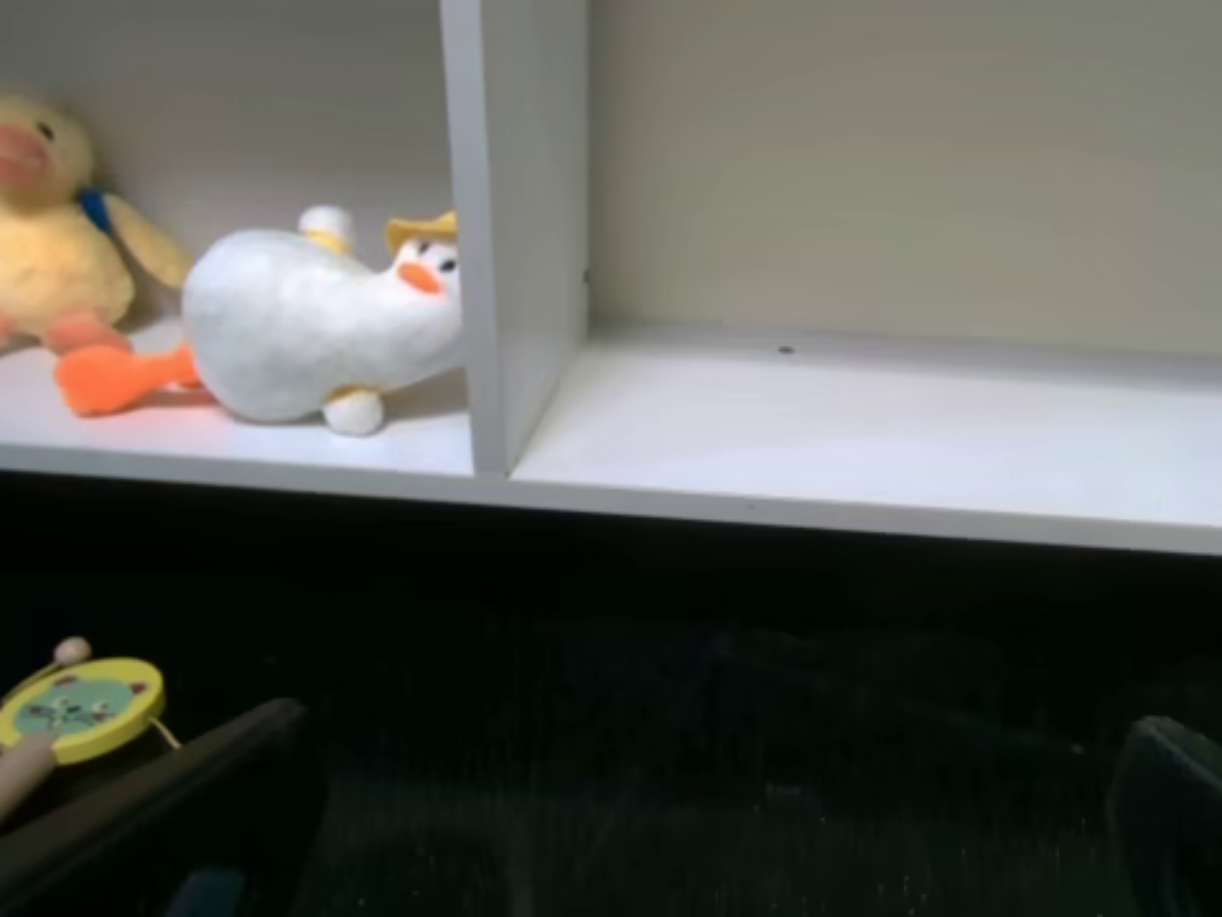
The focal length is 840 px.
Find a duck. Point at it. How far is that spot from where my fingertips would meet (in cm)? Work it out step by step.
Where the fingertips would meet: pixel (721, 723), depth ≈ 9.9 cm
Duck: pixel (47, 281), depth ≈ 37.8 cm
Forward = object depth - fingertip depth = 37.8 - 9.9 = 27.9 cm
Right of the fingertips ≈ -30.8 cm
Down from the fingertips ≈ -11.5 cm
Total distance = √(forward² + right² + down²) = √(27.9² + (-30.8)² + (-11.5)²) = 43.1 cm
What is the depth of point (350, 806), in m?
0.291
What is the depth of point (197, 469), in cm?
31.6
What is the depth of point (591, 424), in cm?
35.7
